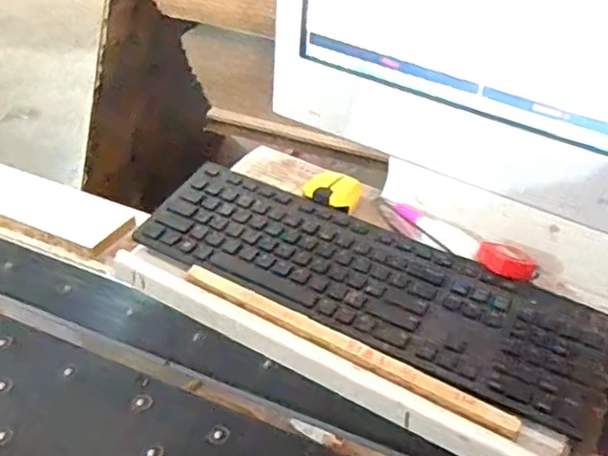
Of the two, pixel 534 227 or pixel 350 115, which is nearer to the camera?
pixel 534 227

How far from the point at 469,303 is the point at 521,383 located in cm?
8.5

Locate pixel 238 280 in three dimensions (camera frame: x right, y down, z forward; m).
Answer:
(-0.059, 0.048, 0.583)

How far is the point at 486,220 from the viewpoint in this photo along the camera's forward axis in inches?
25.05

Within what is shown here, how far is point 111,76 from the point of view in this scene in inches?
73.97

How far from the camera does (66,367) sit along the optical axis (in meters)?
0.76

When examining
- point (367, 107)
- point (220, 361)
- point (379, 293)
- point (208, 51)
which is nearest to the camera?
point (379, 293)

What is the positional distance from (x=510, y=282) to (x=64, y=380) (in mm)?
506

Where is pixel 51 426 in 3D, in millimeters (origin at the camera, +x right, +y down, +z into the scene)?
(-269, 212, 690)

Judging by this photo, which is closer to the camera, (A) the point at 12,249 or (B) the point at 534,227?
(B) the point at 534,227

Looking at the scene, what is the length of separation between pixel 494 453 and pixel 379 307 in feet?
0.50

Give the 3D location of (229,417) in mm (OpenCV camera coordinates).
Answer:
(-80, 205, 688)

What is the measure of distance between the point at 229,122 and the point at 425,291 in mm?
1655

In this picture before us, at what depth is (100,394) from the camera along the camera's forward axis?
0.72 m

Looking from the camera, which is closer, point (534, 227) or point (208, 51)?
point (534, 227)

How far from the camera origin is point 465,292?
0.56m

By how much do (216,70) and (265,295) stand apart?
5.027 feet

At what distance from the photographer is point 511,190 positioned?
649 mm

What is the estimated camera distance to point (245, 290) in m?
0.57

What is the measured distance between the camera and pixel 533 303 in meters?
0.54

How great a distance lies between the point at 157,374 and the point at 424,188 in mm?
405

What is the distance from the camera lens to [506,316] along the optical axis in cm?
53.8

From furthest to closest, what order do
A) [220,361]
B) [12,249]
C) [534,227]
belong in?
[12,249] > [220,361] > [534,227]
